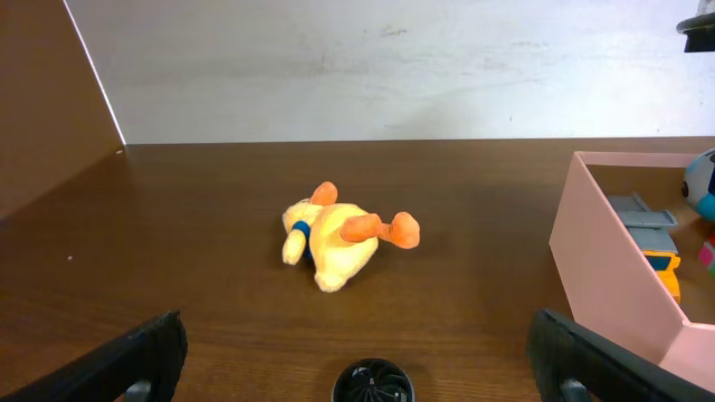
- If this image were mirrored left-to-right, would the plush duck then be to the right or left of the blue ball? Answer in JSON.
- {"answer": "right"}
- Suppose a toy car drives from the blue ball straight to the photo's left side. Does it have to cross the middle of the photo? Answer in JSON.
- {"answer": "yes"}
